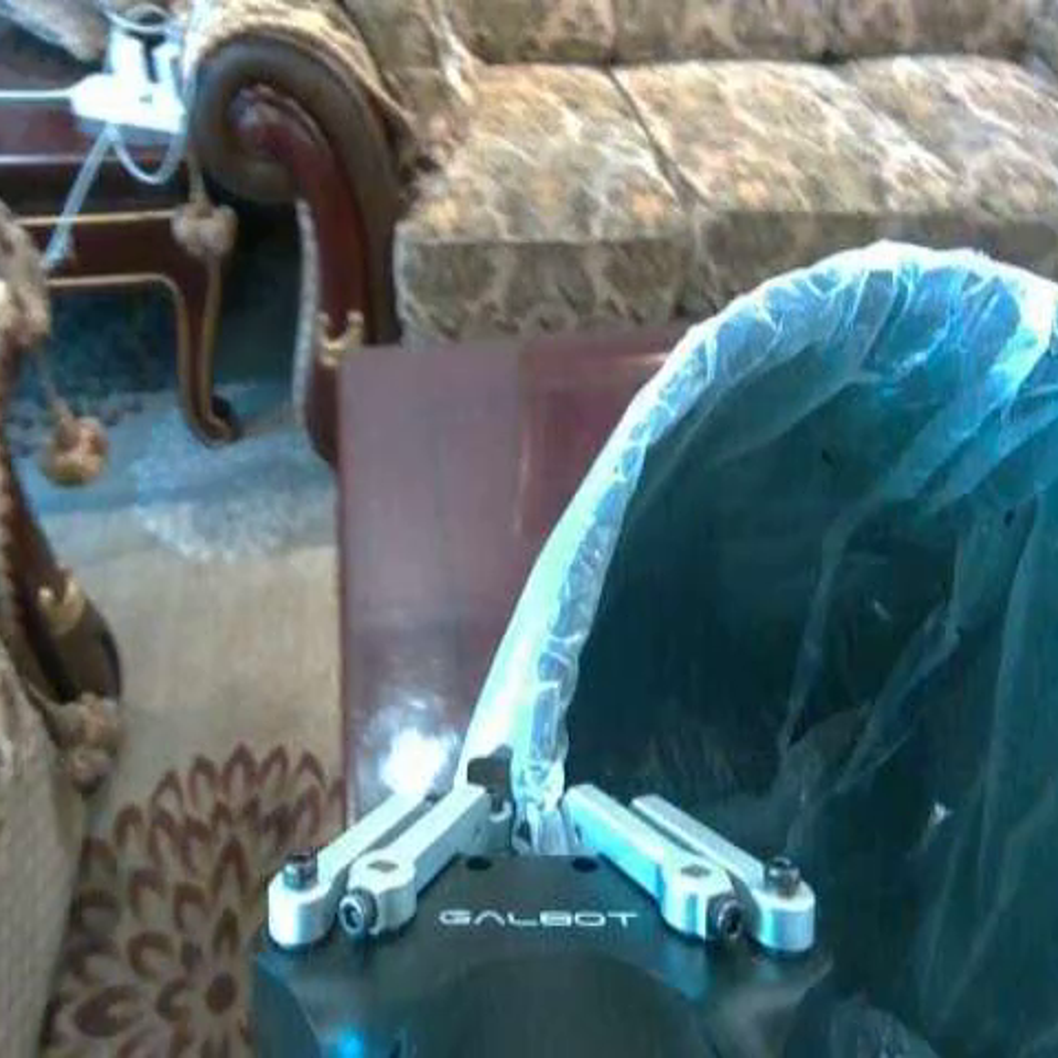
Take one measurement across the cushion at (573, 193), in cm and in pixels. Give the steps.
Real size ≈ 46.4 cm
Opposite edges: (412, 207), (669, 186)
Size in the image = √((669 - 412)² + (207 - 186)²) = 258 px
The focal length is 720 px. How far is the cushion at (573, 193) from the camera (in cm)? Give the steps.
Depth = focal length · real size / size in the image = 720 · 46.4 / 258 = 129.5 cm
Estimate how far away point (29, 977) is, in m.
0.821
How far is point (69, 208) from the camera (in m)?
1.197
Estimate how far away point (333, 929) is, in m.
0.121
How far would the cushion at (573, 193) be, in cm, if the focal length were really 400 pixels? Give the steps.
Depth = focal length · real size / size in the image = 400 · 46.4 / 258 = 71.9 cm
